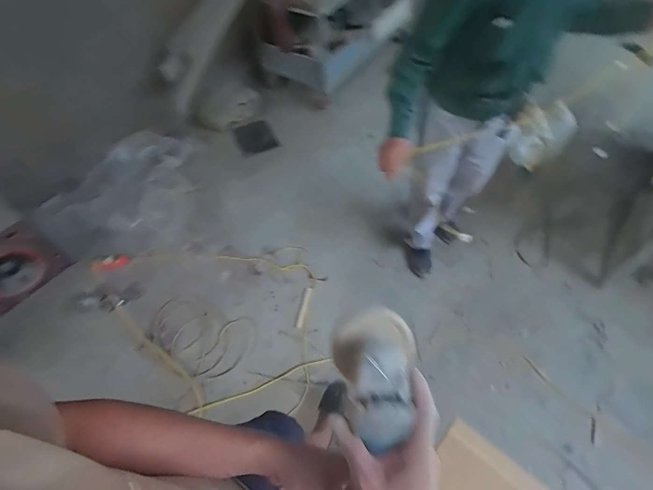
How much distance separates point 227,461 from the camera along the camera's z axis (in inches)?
16.87

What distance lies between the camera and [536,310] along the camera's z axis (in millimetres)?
1628

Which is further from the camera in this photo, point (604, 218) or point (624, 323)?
point (604, 218)

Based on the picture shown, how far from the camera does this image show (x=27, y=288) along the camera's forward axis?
1.57 m

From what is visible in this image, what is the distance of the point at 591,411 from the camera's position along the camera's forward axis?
1.36 metres

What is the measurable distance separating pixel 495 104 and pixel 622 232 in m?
1.23

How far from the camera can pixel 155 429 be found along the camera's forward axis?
41.5 cm

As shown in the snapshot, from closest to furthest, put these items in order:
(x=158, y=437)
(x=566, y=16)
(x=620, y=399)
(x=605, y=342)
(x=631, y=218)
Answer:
(x=158, y=437) → (x=566, y=16) → (x=620, y=399) → (x=605, y=342) → (x=631, y=218)

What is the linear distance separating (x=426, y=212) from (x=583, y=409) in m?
0.97

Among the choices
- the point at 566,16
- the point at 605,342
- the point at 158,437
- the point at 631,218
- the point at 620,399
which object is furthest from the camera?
the point at 631,218

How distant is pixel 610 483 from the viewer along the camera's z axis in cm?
121.1

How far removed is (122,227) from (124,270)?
0.26m

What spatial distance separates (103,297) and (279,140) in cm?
130.8

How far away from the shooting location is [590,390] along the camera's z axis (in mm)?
1408

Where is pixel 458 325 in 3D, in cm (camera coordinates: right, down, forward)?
(59.4, 36.0, 158.5)

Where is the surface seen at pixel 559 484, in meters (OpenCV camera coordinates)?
(0.823, 0.844, 1.246)

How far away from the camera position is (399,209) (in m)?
1.97

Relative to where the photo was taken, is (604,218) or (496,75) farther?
(604,218)

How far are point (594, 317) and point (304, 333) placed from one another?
4.315 feet

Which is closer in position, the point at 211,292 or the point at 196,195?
the point at 211,292

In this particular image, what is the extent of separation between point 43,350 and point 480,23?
1.92 meters

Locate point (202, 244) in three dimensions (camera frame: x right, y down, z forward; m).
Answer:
(-0.655, -0.003, 1.867)

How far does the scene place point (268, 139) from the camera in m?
2.24
